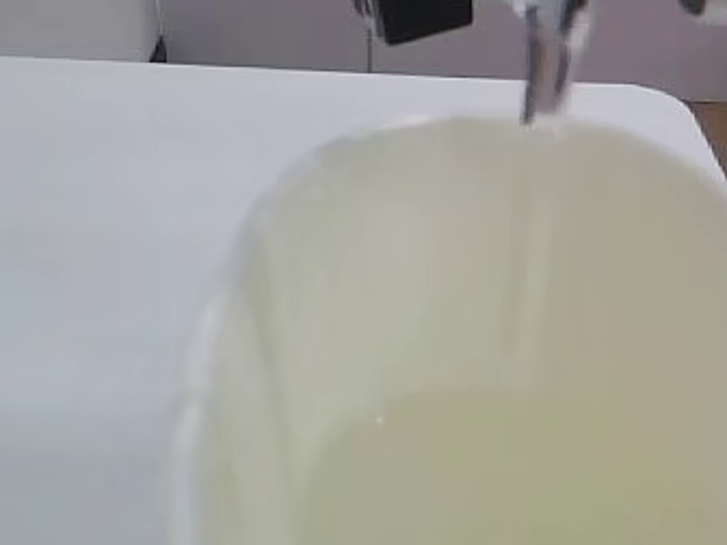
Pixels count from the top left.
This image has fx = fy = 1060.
Operator: farther from camera: pixel (639, 100) or pixel (712, 102)? Answer in a sentence.
Robot: I'd go with pixel (712, 102).
Operator: farther from camera: pixel (31, 422) or pixel (208, 14)? Answer in a sentence.
Robot: I'd go with pixel (208, 14).
Operator: farther from camera: pixel (154, 416) or pixel (316, 120)? Answer in a sentence.
Robot: I'd go with pixel (316, 120).
